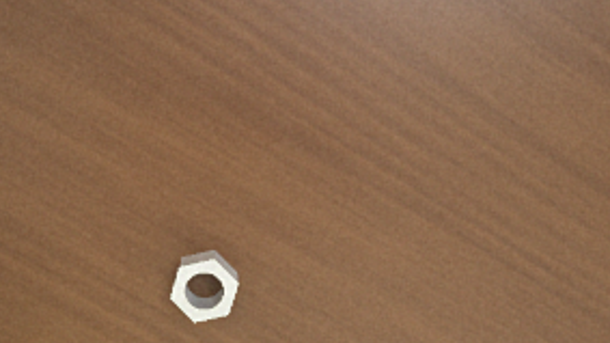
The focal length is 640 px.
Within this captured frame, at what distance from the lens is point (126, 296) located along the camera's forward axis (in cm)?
17.0

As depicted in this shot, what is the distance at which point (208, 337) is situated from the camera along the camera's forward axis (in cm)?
17.5

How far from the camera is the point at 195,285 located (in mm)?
172

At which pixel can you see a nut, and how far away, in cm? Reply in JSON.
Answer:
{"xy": [197, 303], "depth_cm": 16.8}

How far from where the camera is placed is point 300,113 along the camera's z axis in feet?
0.550

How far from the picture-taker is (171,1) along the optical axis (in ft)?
0.518

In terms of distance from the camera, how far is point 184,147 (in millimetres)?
165

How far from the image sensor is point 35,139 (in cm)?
15.9
